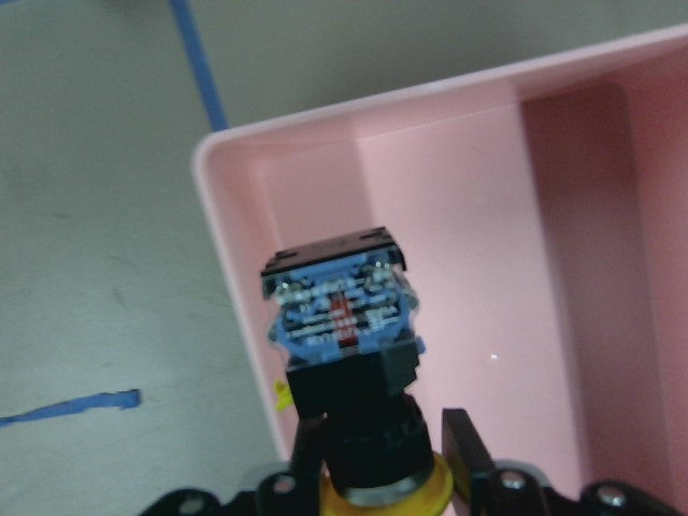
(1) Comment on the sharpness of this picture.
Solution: The picture is rather soft and grainy, with little fine detail.
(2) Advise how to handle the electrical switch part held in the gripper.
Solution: Grip it firmly but gently by its body.
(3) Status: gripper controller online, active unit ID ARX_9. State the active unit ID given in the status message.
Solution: ARX_9
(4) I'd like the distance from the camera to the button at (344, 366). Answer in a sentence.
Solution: From where the picture was taken, the button at (344, 366) is about 12.5 centimeters away.
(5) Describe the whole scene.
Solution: A black gripper holds a switch-like part with a black body, a blue section and a yellow ring. Behind it is a pink plastic bin that looks empty. The bin sits on a dull grey-green surface marked with strips of blue tape.
